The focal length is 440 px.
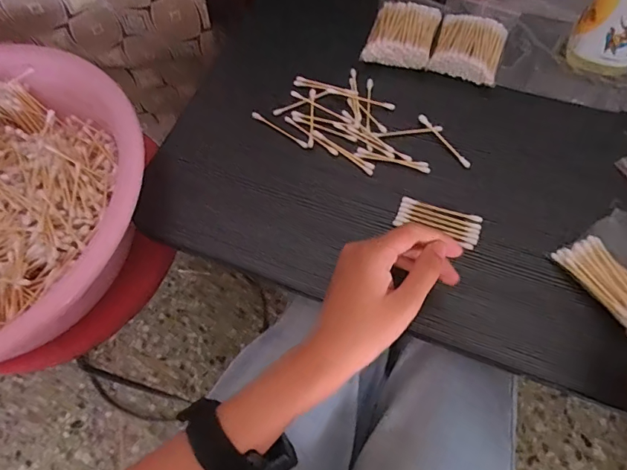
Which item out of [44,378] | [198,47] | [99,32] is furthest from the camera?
[44,378]

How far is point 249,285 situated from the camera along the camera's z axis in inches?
36.67

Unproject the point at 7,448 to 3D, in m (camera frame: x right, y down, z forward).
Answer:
(-0.553, 0.386, 0.794)

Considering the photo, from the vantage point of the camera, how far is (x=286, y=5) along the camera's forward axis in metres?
1.062

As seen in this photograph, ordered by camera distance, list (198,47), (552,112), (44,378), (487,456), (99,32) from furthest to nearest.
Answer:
(44,378), (198,47), (99,32), (552,112), (487,456)

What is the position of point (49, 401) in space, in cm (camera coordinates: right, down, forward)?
(-49.8, 31.4, 82.9)

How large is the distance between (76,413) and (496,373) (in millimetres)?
778

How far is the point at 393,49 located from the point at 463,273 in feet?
0.795

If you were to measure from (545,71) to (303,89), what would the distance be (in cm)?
24.5

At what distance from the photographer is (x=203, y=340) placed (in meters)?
0.866

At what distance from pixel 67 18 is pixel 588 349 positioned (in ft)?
2.168

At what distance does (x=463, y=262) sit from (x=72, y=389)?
80.3cm

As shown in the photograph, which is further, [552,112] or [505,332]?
[552,112]

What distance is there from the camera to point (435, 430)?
34.2 cm

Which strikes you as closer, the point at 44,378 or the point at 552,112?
the point at 552,112

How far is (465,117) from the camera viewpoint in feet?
1.441

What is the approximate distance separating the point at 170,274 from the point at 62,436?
0.346m

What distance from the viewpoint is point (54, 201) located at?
0.403 metres

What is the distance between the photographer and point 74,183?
0.407 m

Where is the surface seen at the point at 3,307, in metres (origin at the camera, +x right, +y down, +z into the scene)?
(-0.263, 0.062, 0.373)

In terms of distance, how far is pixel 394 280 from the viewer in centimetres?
29.7

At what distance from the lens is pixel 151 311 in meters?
0.893

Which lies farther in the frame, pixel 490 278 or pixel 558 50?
pixel 558 50
